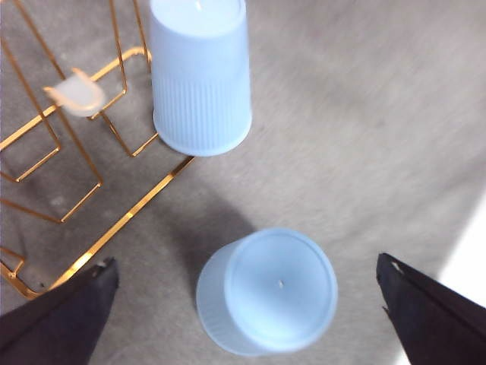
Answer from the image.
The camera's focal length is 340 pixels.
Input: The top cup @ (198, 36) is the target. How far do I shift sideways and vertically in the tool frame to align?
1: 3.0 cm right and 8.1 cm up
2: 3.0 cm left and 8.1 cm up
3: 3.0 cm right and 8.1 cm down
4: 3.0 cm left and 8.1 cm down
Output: 2
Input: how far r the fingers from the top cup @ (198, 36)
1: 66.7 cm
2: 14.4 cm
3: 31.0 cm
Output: 2
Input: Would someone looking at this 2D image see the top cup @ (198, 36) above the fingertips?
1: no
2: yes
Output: 2
